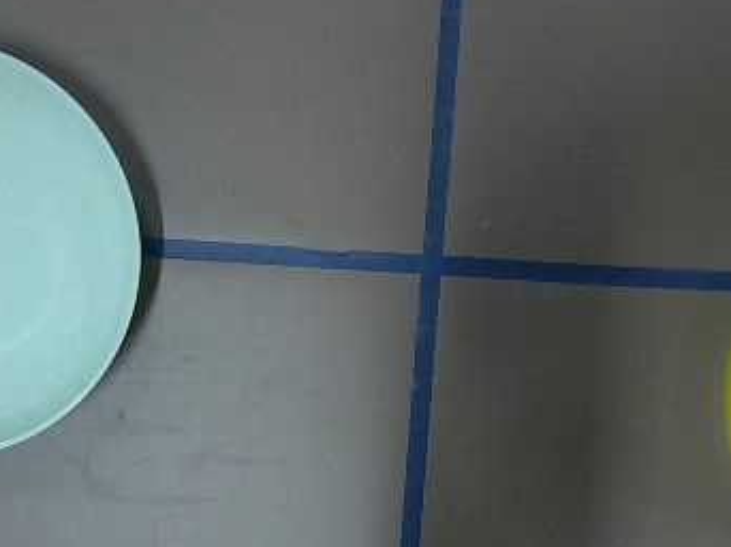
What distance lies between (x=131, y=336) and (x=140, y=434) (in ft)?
0.167

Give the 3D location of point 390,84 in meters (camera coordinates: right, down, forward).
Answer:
(0.012, -0.092, 0.493)

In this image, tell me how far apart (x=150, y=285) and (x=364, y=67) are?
151 millimetres

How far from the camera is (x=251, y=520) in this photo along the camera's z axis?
0.502 metres

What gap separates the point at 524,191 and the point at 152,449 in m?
0.229

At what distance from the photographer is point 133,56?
19.30 inches

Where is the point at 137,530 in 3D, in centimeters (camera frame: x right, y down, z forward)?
(-11.8, 13.4, 50.1)

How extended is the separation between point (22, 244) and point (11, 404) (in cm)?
8.0

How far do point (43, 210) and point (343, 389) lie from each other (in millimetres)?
174

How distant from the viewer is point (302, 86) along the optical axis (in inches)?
19.39

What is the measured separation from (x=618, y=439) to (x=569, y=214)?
117mm

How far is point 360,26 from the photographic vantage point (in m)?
0.492

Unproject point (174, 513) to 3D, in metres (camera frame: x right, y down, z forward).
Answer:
(-0.099, 0.124, 0.501)

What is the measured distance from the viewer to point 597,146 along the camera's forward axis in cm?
49.6

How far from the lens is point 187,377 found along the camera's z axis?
0.498 meters

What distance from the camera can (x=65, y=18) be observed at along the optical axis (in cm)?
48.9

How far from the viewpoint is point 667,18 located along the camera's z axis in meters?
0.494

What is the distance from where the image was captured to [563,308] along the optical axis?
0.499 metres
